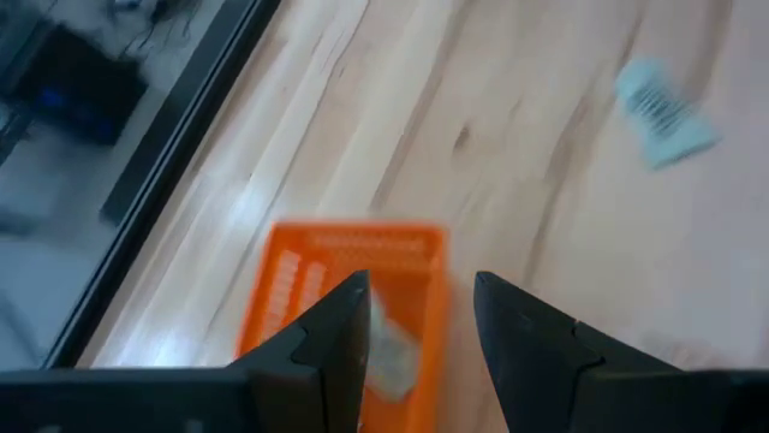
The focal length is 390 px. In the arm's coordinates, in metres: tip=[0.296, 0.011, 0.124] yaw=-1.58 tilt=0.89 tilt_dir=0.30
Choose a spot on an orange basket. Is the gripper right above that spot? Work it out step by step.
Orange basket: at (316, 251)
Going straight down, the gripper lands at: (486, 353)
Offset right in the image ≈ -0.097 m
Offset up in the image ≈ 0.065 m
Image right, in the arm's axes = (cos(yaw), sin(yaw)) = (cos(-1.58), sin(-1.58)) = (-0.009, -1.000)
Image up, in the arm's axes = (-sin(yaw), cos(yaw)) = (1.000, -0.009)
Move = offset right × image right + offset up × image up = -0.097 × (-0.009, -1.000) + 0.065 × (1.000, -0.009) = (0.066, 0.096) m
New position = tip + move = (0.296, 0.011) + (0.066, 0.096) = (0.362, 0.107) m
Length of the move = √(0.066² + 0.096²) = 0.116 m
Lined up (within 0.02 m)? 0.116 ≥ 0.02, so no
